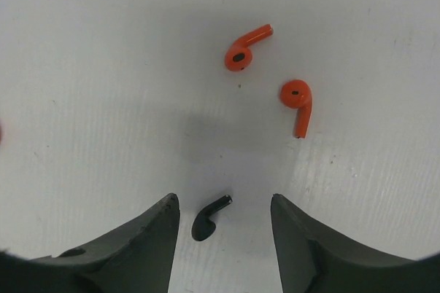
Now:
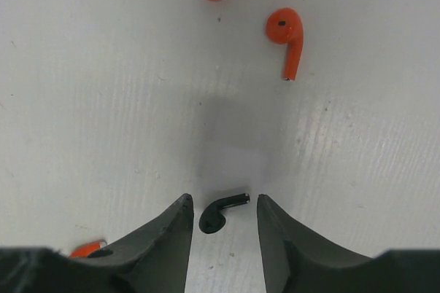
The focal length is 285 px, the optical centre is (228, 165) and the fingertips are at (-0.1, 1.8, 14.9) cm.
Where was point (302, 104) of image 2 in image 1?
[311, 158]
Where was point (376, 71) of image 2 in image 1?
[375, 132]
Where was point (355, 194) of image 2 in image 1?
[359, 236]
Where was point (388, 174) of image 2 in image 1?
[387, 218]
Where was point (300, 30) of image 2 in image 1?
[310, 98]
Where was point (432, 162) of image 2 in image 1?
[425, 208]
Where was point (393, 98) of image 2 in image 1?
[389, 154]
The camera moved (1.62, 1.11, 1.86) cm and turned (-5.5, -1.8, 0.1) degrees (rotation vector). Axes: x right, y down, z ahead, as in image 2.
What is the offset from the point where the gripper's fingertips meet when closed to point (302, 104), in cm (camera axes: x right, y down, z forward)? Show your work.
Same point in image 1: (311, 158)
Lens distortion: small
Without the rotation = (311, 158) rotated by (5.5, 1.8, -0.1) degrees = (321, 130)
Parallax in y = 130 - 104 = 26 px
Pixels from centre = 130 - 165 = -35 px
Depth = (focal length × move down - pixels from centre × move ahead) / parallax = (285 × 1.11 - (-35) × 1.86) / 26 = (316.35 - (-65.1)) / 26 = 381.45 / 26 = 14.7 cm
Right of the camera = (x - centre x) × depth / focal length = (302 - 228) × 14.7 / 285 = 3.8 cm
Down from the camera = (y - centre y) × depth / focal length = (104 - 165) × 14.7 / 285 = -3.1 cm
Offset = (right, down, depth) - fingertips = (3.8, -3.1, 14.7) - (-0.1, 1.8, 14.9) = (3.9, -4.9, -0.2) cm
If I closed now, would that point be between the fingertips? no
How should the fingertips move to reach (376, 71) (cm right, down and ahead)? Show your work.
Same point in image 1: (375, 132)
Lens distortion: small
Without the rotation = (375, 132) rotated by (5.5, 1.8, -0.1) degrees = (389, 103)
Parallax in y = 103 - 71 = 32 px
Pixels from centre = 103 - 165 = -62 px
Depth = (focal length × move down - pixels from centre × move ahead) / parallax = (285 × 1.11 - (-62) × 1.86) / 32 = (316.35 - (-115.32)) / 32 = 431.67 / 32 = 13.5 cm
Right of the camera = (x - centre x) × depth / focal length = (376 - 228) × 13.5 / 285 = 7.0 cm
Down from the camera = (y - centre y) × depth / focal length = (71 - 165) × 13.5 / 285 = -4.5 cm
Offset = (right, down, depth) - fingertips = (7.0, -4.5, 13.5) - (-0.1, 1.8, 14.9) = (7.1, -6.3, -1.4) cm
If I closed now, would that point be between the fingertips? no
